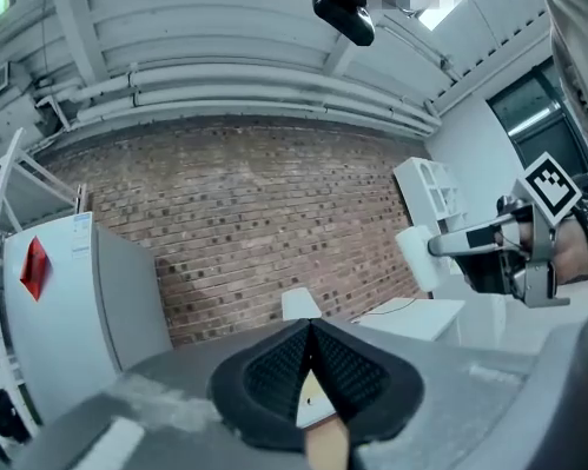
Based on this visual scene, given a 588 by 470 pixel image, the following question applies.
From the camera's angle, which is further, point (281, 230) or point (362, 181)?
point (362, 181)

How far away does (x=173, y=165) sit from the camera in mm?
1053

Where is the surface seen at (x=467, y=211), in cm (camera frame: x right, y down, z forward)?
(214.9, -27.5, 164.9)

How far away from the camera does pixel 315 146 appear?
1428mm

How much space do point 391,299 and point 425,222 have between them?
2.548ft

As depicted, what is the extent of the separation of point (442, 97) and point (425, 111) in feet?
1.052

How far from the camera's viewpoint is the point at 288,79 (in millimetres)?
1013

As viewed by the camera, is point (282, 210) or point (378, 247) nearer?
point (282, 210)

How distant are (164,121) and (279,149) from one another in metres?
0.961

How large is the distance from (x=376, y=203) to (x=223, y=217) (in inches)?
50.17

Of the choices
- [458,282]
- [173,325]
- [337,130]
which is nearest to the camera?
[173,325]

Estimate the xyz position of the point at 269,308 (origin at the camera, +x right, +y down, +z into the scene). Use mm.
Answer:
(-154, 451, 1057)

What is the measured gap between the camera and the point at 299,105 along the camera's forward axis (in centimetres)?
128.2

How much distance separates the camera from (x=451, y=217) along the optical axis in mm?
1571

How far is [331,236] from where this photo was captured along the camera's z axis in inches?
50.78

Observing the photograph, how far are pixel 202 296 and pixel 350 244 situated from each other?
107.5 cm

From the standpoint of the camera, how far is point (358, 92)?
1.200 metres

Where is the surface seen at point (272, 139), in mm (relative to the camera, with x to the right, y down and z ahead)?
(-177, -766, 1319)

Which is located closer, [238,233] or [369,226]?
[238,233]

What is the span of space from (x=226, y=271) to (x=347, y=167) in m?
1.279

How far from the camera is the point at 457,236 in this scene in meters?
0.150

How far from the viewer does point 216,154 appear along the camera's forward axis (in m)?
1.158

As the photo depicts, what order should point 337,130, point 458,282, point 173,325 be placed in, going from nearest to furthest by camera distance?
point 173,325, point 458,282, point 337,130
